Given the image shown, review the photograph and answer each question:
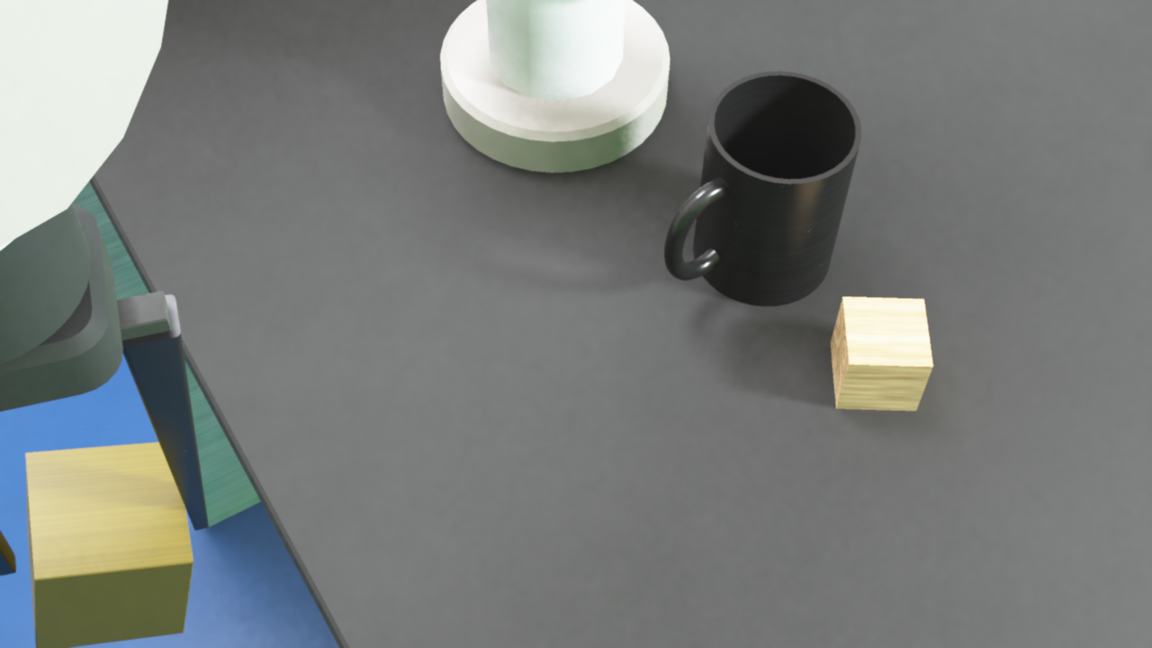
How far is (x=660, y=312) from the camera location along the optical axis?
2.649 ft

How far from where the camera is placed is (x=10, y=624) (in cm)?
150.4

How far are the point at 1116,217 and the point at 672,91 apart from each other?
27.6 cm

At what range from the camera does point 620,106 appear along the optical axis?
85.0cm

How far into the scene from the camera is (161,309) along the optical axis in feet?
1.405

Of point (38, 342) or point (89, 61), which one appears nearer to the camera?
point (89, 61)

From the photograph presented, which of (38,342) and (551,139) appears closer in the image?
(38,342)

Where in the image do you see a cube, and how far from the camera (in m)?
(106, 545), 0.494 m

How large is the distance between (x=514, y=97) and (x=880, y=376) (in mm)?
273

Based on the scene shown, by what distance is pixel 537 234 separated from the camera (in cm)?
83.9

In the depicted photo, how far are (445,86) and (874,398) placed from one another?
31.4 cm

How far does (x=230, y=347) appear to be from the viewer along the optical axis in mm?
791

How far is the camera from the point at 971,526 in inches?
28.82

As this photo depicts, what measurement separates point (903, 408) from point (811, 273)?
0.089 m

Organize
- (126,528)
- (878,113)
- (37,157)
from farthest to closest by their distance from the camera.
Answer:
(878,113) → (126,528) → (37,157)

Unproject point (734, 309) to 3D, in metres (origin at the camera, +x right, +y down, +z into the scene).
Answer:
(0.089, -0.008, 0.809)

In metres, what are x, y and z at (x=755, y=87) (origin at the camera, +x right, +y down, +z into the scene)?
(0.096, -0.126, 0.774)

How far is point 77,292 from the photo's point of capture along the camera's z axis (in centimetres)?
39.3
